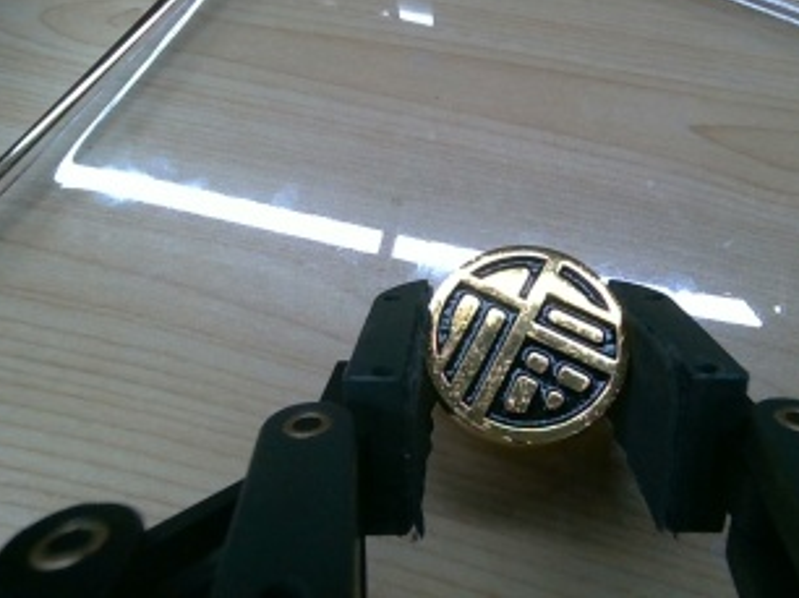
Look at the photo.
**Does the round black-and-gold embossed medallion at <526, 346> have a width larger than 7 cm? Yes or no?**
No.

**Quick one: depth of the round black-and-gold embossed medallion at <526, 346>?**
8.6 cm.

